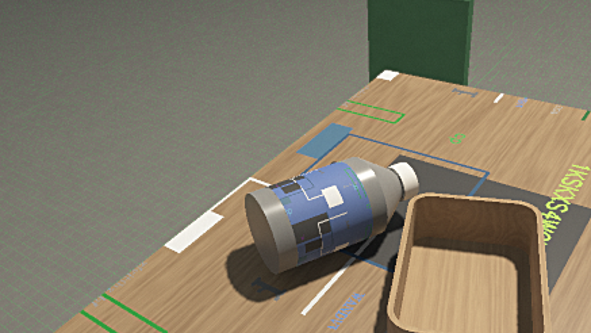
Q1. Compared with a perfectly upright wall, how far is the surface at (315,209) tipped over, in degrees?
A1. 46

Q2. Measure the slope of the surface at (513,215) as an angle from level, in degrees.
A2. 90

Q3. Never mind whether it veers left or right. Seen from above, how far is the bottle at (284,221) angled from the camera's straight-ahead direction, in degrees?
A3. 67

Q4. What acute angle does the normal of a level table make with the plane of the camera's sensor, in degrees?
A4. 33

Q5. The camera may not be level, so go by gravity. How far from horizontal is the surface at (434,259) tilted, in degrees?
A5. 0

